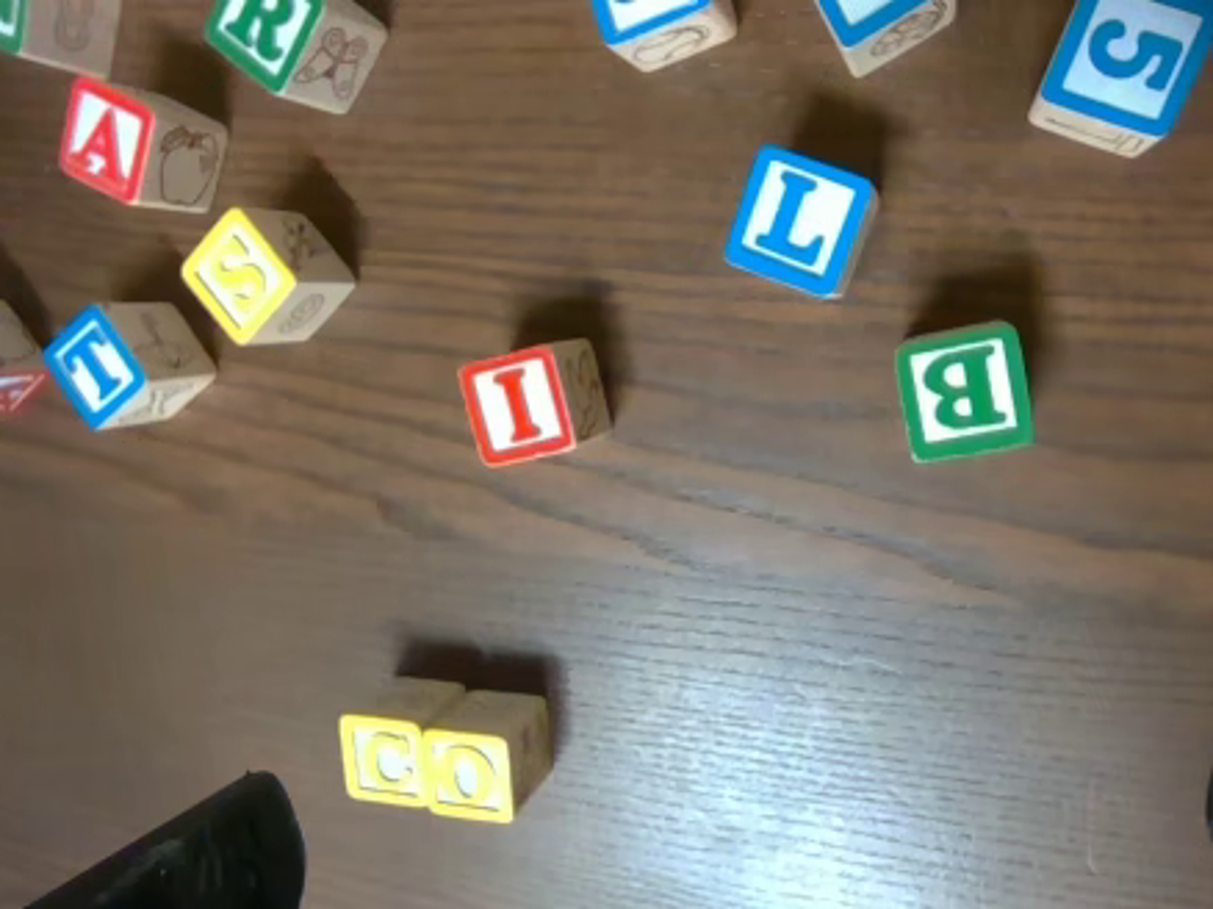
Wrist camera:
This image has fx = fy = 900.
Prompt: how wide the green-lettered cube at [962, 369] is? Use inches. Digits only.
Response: 1.1

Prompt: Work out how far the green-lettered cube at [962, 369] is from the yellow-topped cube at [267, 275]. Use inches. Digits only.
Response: 7.8

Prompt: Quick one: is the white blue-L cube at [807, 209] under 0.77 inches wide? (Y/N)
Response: N

